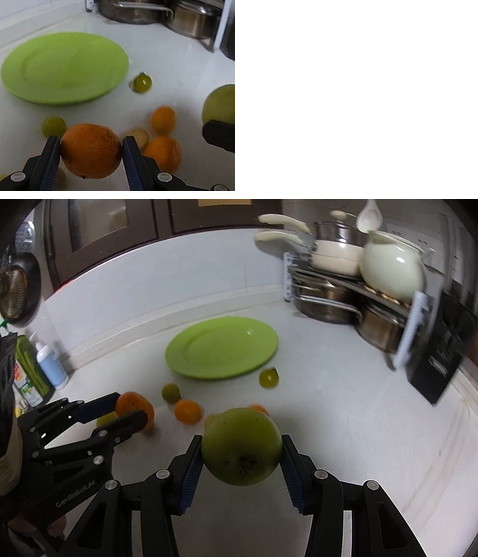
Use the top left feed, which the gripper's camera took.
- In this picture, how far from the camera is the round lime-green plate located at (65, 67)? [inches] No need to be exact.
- It's about 13 in away.
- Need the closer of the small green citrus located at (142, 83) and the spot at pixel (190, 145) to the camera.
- I'd say the spot at pixel (190, 145).
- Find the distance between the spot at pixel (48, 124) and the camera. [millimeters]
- Looks like 208 mm.
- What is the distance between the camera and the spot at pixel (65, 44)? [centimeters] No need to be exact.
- 38 cm or so.
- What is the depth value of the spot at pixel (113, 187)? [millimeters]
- 184 mm.
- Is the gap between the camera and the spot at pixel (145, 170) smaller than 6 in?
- yes
